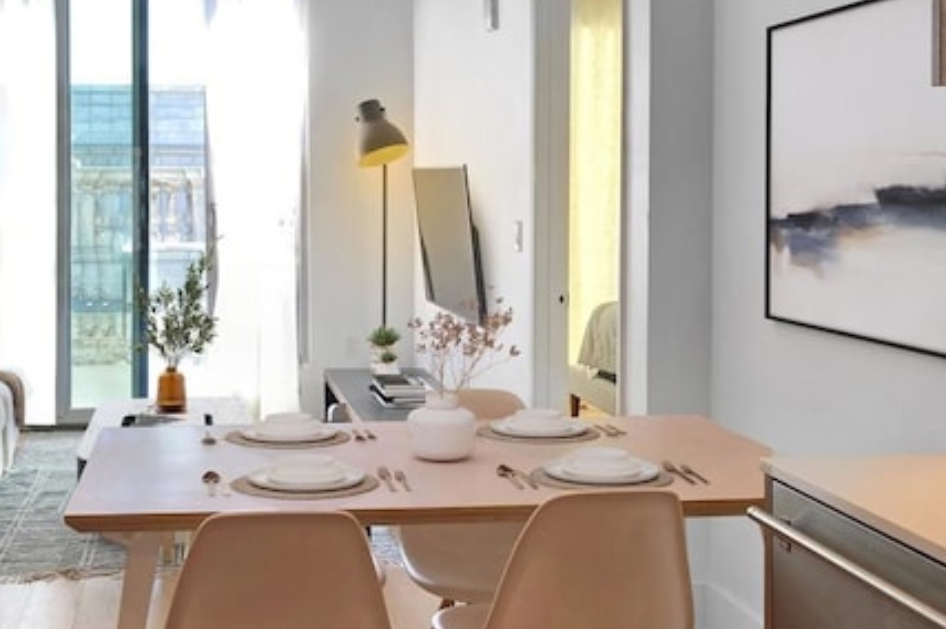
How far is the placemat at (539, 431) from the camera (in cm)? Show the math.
Endpoints: (483, 432), (592, 427)
True span ≈ 23.8 cm
Span in pixels = √((592 − 483)² + (432 − 427)²) = 109 px
Focal length ≈ 1740 px
Depth = focal length × true span ÷ span in pixels = 1740 × 23.8 ÷ 109 = 379.9 cm
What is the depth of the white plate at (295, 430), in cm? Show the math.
Endpoints: (240, 434), (338, 430)
True span ≈ 21.5 cm
Span in pixels = √((338 − 240)² + (434 − 430)²) = 98 px
Depth = focal length × true span ÷ span in pixels = 1740 × 21.5 ÷ 98 = 381.7 cm
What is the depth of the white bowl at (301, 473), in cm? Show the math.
Endpoints: (257, 477), (356, 477)
True span ≈ 18.5 cm
Span in pixels = 356 − 257 = 99 px
Depth = focal length × true span ÷ span in pixels = 1740 × 18.5 ÷ 99 = 325.2 cm
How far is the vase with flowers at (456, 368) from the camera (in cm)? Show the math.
Endpoints: (450, 312), (450, 462)
True span ≈ 30.4 cm
Span in pixels = 462 − 312 = 150 px
Depth = focal length × true span ÷ span in pixels = 1740 × 30.4 ÷ 150 = 352.6 cm
